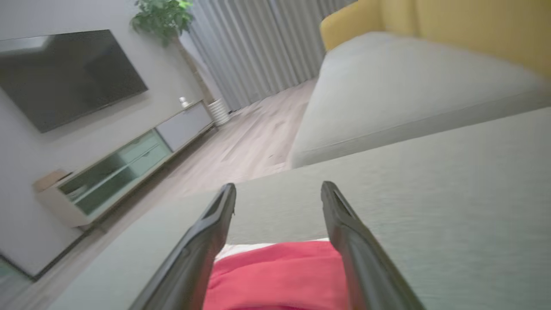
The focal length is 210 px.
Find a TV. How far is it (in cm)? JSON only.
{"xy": [64, 73], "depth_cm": 175.9}
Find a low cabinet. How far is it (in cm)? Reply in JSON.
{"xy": [121, 172], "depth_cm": 185.8}
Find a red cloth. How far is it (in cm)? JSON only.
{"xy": [280, 276], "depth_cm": 14.8}
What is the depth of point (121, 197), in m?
1.832
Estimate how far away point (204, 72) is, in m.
3.531
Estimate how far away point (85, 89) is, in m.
1.886
